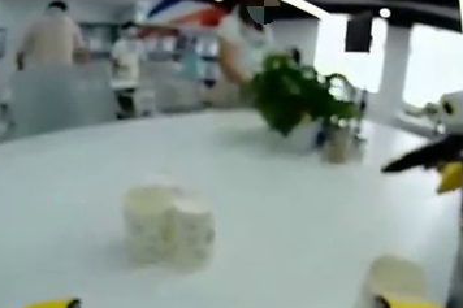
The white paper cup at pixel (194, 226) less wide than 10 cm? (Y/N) Y
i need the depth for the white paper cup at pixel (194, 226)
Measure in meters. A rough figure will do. Its depth is about 0.33 m.
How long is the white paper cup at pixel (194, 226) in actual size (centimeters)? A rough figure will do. 10 cm, roughly.
